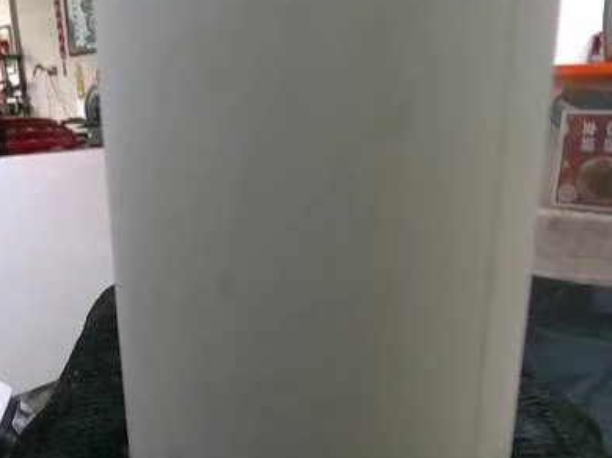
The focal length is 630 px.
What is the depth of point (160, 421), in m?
0.061
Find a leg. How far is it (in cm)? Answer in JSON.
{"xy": [325, 278], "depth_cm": 5.6}
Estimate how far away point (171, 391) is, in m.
0.061
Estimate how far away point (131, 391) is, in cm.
6.3
